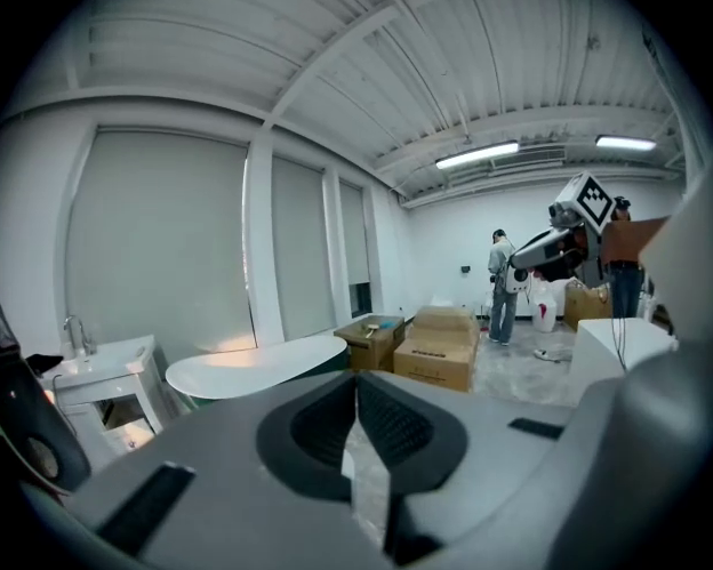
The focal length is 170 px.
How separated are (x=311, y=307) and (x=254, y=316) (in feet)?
2.135

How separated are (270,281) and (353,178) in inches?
79.55

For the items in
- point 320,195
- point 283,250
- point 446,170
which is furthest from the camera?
point 446,170

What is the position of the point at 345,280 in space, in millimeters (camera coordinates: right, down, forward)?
(-135, -57, 2137)

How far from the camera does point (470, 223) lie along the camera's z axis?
296.0 cm

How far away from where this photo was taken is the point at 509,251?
1.714 m

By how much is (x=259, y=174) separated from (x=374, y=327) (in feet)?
6.019

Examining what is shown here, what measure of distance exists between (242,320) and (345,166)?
233.0cm

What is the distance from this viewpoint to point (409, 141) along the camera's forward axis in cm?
197.9

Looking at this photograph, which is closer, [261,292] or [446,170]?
[261,292]

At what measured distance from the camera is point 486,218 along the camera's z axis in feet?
9.058

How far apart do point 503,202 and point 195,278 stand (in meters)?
4.548

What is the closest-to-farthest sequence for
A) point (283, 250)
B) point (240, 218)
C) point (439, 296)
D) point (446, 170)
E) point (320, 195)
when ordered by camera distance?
point (240, 218) → point (283, 250) → point (320, 195) → point (446, 170) → point (439, 296)

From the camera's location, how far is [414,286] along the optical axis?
375.3 centimetres

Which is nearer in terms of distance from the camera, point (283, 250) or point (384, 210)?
point (283, 250)

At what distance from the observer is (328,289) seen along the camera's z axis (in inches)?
83.78

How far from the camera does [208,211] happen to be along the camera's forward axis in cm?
113.4

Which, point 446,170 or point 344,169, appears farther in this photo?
point 446,170

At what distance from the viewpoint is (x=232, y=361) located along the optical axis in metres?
1.076

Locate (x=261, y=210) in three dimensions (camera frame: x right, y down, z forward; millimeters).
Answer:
(-857, -671, 1376)

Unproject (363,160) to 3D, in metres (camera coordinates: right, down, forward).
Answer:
(0.109, -1.842, 2.234)

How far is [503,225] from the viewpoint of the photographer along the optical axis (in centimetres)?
258.0

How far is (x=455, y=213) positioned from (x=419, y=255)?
116.6 cm
